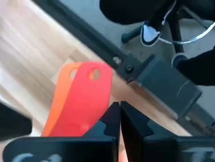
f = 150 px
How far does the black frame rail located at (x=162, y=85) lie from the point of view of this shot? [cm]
Around 9.8 centimeters.
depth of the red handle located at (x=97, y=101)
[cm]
Around 10.4 centimeters.
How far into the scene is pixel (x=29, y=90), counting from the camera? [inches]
Around 6.3 inches.
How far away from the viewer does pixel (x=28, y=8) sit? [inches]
Around 6.8 inches.
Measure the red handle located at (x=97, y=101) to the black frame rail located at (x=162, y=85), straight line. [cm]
Around 4.6 centimeters.
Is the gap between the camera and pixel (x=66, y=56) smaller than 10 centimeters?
Nope.
